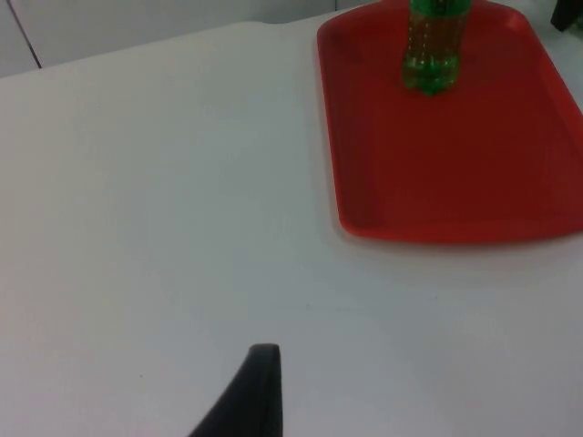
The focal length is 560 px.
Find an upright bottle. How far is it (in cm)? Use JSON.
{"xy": [434, 45], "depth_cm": 56.9}
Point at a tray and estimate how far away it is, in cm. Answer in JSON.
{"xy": [474, 172], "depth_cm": 53.6}
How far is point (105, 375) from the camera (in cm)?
42.6
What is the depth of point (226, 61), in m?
0.685
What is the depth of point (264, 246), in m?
0.496
